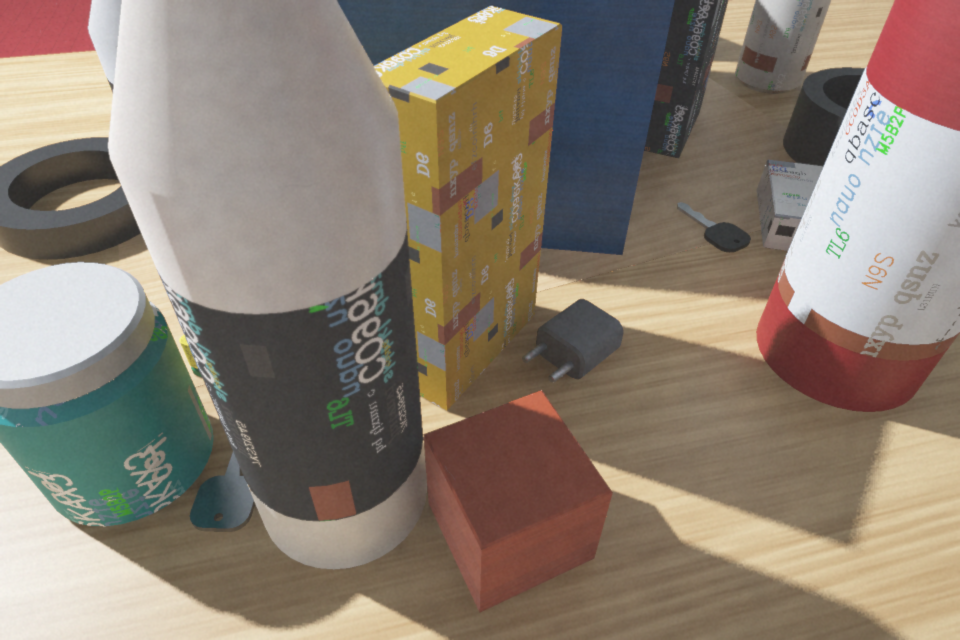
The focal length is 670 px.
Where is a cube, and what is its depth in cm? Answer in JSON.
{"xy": [514, 497], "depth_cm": 24.8}
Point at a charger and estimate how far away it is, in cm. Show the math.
Pixel: (577, 339)
Edges: (552, 318), (592, 367)
Span in the image = √((592 - 552)² + (367 - 318)²) = 63 px
True span ≈ 3.5 cm
Depth = focal length × true span / span in the image = 670 × 3.5 / 63 = 37.2 cm
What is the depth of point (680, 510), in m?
0.306
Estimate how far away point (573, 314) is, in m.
0.366
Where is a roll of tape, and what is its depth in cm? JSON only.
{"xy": [66, 225], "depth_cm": 41.7}
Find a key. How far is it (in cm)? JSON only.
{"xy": [718, 232], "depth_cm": 45.5}
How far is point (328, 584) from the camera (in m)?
0.279
